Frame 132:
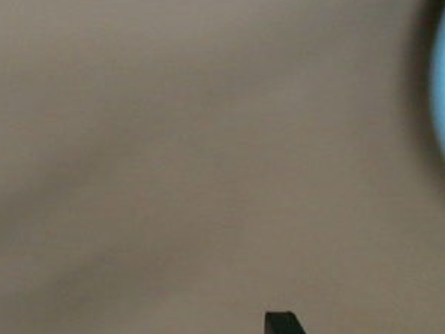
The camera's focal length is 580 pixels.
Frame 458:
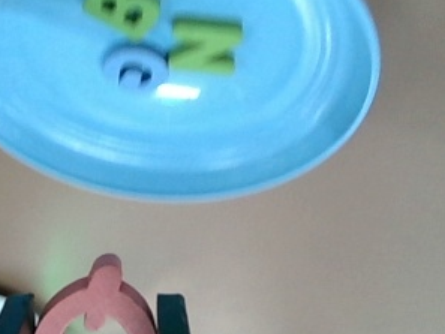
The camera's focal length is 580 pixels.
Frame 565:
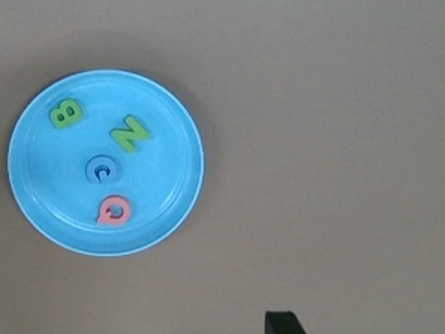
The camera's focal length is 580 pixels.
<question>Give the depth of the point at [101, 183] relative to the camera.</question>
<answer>59.9 centimetres</answer>
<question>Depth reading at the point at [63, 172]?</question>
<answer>59.0 centimetres</answer>
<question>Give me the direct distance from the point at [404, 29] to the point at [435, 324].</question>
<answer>34.1 centimetres</answer>
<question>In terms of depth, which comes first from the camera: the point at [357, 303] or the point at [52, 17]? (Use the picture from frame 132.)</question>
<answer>The point at [52, 17]</answer>
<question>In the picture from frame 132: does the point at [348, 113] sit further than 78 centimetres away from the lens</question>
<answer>Nope</answer>
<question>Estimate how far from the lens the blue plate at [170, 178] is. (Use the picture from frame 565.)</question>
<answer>60.8 centimetres</answer>
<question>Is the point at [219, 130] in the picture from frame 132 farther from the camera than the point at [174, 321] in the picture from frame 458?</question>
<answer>Yep</answer>
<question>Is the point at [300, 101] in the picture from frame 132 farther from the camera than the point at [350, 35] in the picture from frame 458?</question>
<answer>Yep</answer>
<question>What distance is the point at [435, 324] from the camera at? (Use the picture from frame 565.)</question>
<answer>72.1 centimetres</answer>
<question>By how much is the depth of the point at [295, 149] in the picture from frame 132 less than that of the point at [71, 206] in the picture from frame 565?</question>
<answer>28.2 centimetres</answer>
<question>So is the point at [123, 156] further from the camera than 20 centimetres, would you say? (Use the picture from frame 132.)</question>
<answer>Yep</answer>
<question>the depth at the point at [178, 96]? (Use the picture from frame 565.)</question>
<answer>59.1 centimetres</answer>
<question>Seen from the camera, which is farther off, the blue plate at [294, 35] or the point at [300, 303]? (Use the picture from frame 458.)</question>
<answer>The point at [300, 303]</answer>
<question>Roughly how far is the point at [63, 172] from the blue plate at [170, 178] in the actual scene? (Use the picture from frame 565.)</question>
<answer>11.1 centimetres</answer>
